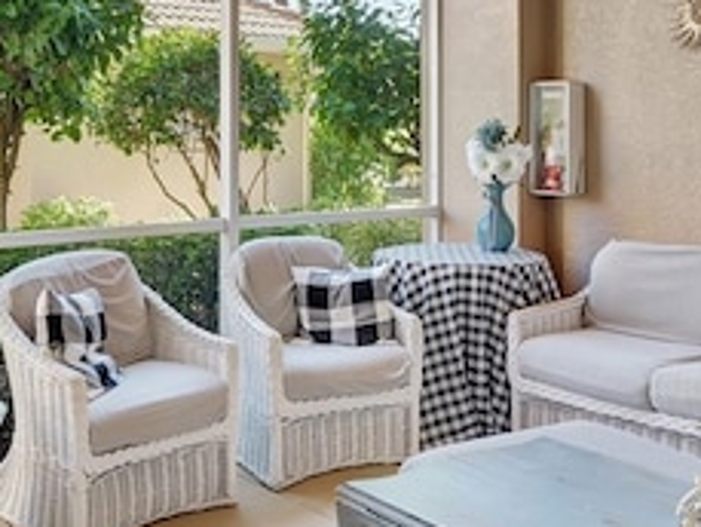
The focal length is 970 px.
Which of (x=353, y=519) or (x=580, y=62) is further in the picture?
(x=580, y=62)

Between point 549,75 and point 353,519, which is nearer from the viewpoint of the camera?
point 353,519

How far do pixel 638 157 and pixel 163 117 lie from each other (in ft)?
7.30

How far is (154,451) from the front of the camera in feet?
10.9

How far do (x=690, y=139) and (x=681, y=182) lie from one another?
0.20 meters

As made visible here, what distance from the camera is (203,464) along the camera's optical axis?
3499 millimetres

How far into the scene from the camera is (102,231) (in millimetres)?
4009

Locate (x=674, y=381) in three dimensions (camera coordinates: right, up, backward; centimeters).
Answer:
(115, -40, -358)

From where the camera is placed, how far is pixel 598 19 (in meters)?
4.68

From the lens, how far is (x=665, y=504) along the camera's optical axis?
1.81 metres

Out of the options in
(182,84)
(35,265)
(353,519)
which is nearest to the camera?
(353,519)

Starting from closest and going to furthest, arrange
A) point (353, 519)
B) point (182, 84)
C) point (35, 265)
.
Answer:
point (353, 519), point (35, 265), point (182, 84)

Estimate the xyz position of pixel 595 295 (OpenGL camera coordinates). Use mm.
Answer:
(1080, -124, -4381)

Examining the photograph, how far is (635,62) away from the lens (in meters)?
4.56

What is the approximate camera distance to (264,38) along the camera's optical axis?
14.8ft

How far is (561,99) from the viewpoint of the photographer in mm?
4737

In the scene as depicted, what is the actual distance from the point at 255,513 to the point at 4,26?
2.04 metres

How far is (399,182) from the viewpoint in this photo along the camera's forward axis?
514 centimetres

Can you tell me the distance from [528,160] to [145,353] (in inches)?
81.0

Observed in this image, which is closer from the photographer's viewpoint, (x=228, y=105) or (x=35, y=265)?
(x=35, y=265)

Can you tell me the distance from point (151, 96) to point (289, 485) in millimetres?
1711

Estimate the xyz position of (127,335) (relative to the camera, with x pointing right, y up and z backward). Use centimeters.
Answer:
(-85, -26, -374)

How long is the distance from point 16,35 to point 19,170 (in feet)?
1.74
